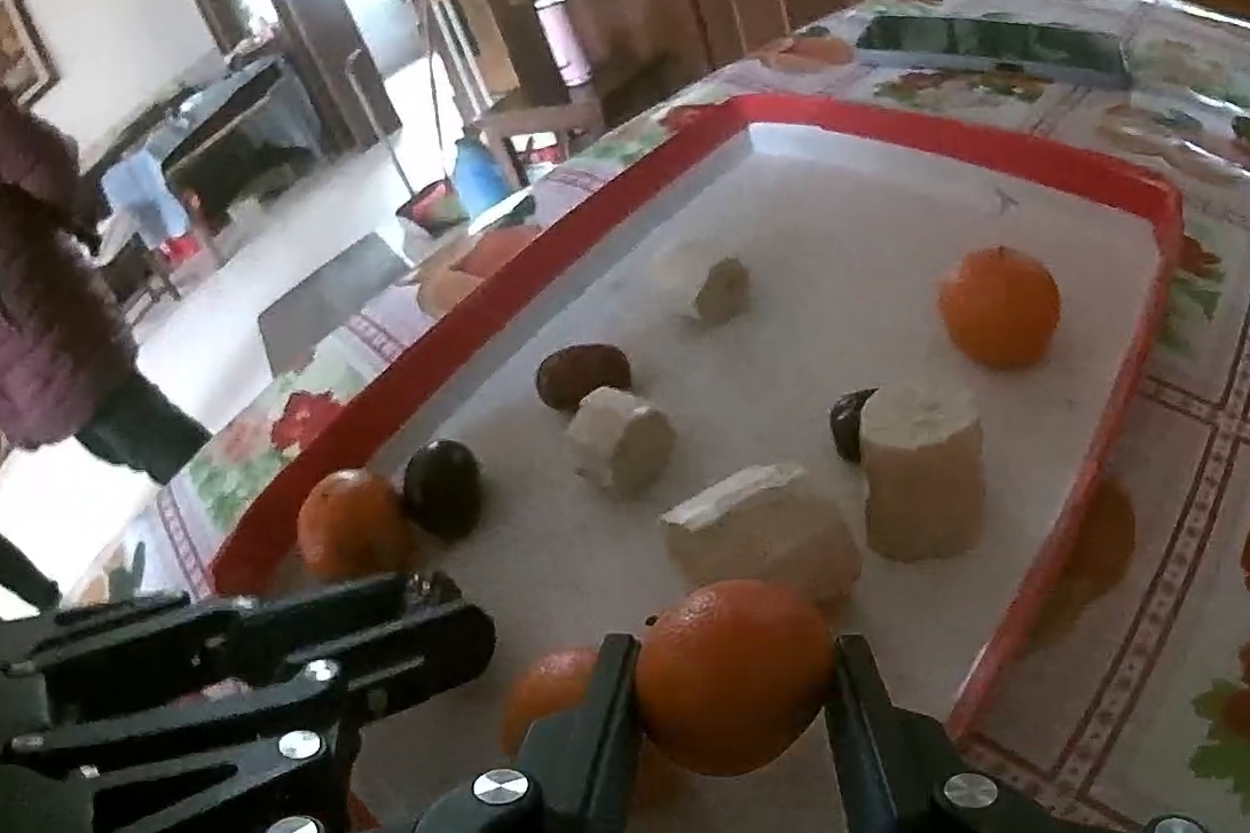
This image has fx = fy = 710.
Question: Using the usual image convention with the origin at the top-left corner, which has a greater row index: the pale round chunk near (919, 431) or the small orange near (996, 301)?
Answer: the pale round chunk

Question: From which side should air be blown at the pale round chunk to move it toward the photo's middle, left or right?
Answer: right

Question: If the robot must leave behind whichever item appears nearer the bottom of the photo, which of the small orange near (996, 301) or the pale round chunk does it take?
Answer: the small orange

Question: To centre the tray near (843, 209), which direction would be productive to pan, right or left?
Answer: right

